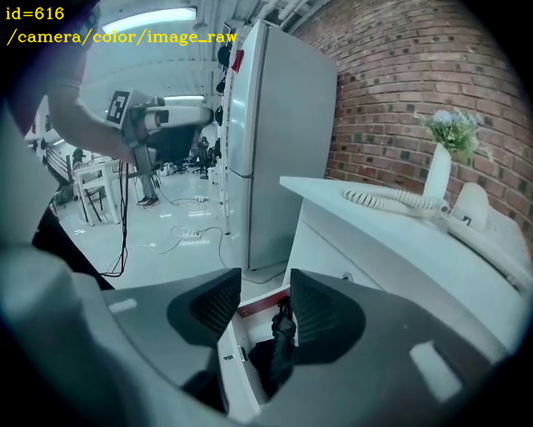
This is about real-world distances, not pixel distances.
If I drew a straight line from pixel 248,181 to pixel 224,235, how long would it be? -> 827 mm
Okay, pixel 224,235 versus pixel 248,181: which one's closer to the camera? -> Pixel 248,181
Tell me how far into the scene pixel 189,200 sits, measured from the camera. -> 1931 mm
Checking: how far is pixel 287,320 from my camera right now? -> 312 mm
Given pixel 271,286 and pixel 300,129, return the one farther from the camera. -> Pixel 271,286
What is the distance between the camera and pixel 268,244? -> 795 mm
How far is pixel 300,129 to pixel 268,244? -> 691 mm
